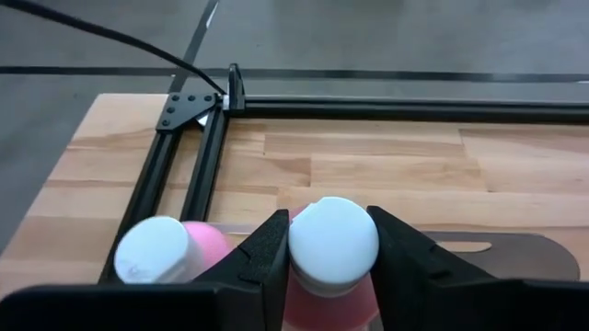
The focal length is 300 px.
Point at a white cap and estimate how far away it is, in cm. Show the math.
Pixel: (332, 233)
Edge pixels: (300, 214), (362, 277)
Apparent size = sqrt((362 - 300)^2 + (277 - 214)^2) = 88 px
Physical size ≈ 2.5 cm
Depth = focal length * physical size / apparent size = 300 * 2.5 / 88 = 8.5 cm
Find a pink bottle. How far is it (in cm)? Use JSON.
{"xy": [332, 304], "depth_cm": 10.0}
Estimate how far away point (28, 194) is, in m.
1.334
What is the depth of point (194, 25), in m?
2.070
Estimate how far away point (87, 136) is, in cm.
36.5
